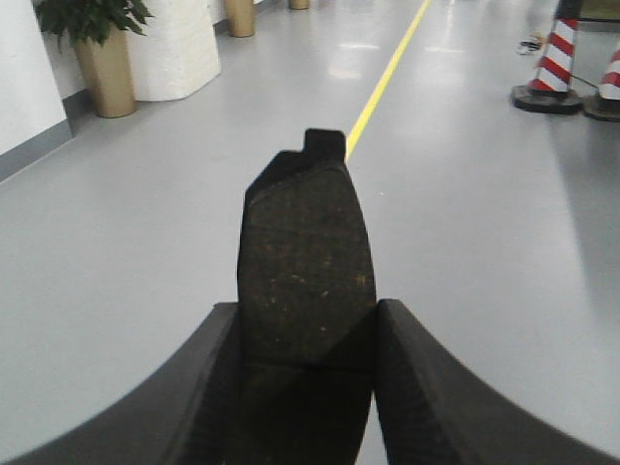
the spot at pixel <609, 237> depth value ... 1.9 m
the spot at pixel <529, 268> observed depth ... 1.7 m
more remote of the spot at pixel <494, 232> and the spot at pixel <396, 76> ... The spot at pixel <396, 76>
